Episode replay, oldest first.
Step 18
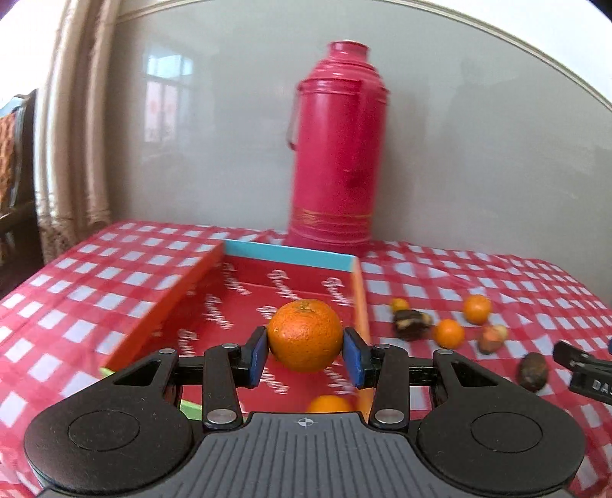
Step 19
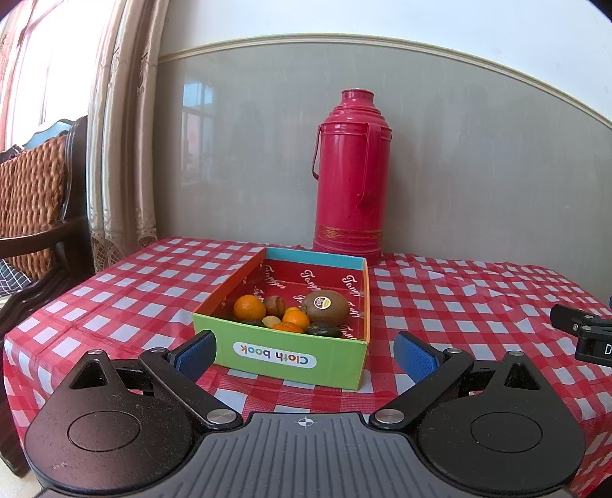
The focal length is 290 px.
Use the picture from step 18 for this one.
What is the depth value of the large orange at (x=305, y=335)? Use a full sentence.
Looking through the camera, the large orange at (x=305, y=335) is about 0.130 meters away.
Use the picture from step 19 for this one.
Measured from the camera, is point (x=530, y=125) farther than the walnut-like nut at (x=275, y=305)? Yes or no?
Yes.
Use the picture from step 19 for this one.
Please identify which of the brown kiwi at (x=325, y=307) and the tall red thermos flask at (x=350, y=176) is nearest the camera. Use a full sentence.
Comparing the brown kiwi at (x=325, y=307) with the tall red thermos flask at (x=350, y=176), the nearer to the camera is the brown kiwi.
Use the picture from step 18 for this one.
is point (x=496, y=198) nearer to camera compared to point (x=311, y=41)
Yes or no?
No.
